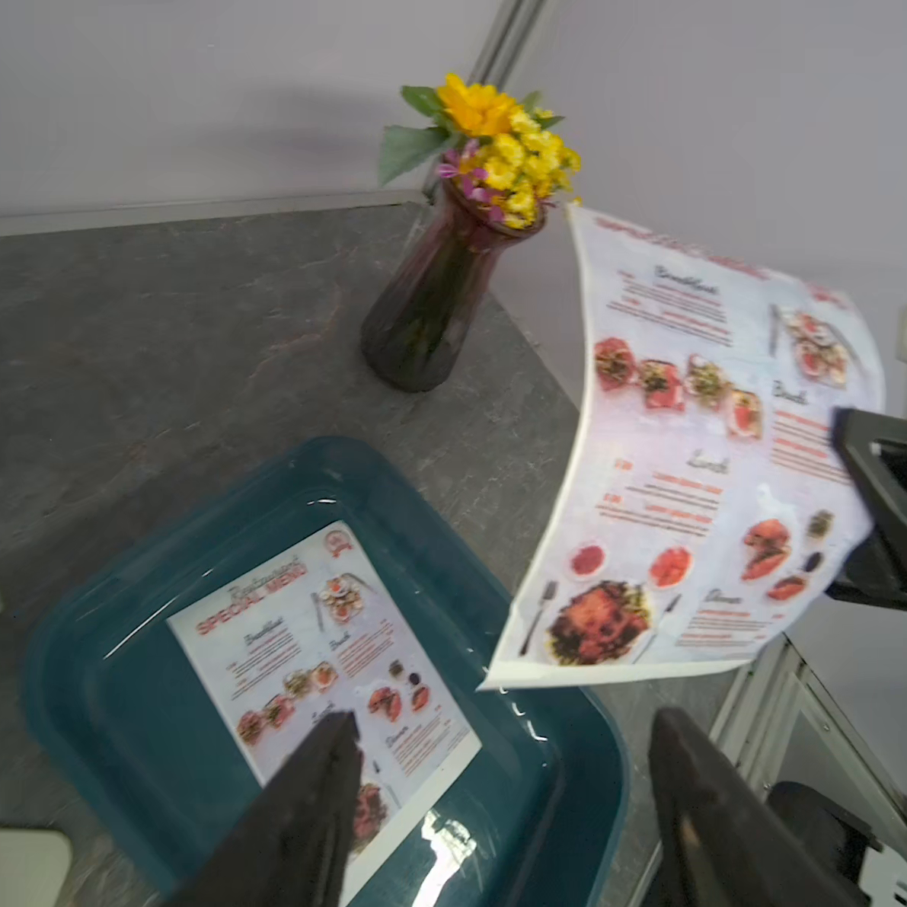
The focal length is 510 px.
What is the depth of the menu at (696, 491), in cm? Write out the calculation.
Real span: about 15.7 cm
Opposite edges: (664, 676), (738, 261)
Span in pixels = sqrt((738 - 664)^2 + (676 - 261)^2) = 422 px
Depth = focal length * real span / span in pixels = 510 * 15.7 / 422 = 19.0 cm
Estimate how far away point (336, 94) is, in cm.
56.2
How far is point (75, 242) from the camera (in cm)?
44.6
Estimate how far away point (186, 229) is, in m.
0.511
